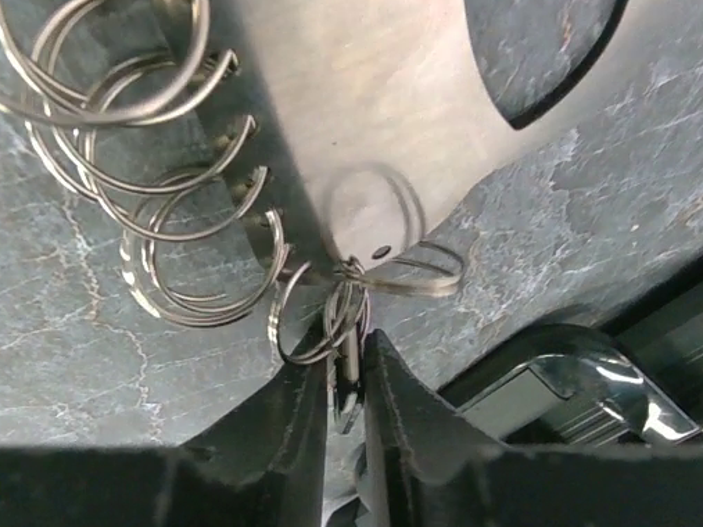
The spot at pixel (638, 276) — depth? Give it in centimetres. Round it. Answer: 21 centimetres
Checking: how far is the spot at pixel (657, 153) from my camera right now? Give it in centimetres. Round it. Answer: 14 centimetres
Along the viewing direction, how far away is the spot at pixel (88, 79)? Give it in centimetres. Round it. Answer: 7 centimetres
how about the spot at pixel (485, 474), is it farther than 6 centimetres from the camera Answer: no
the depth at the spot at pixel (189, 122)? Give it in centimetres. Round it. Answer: 8 centimetres
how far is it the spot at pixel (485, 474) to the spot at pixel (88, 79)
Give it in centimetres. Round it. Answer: 6 centimetres
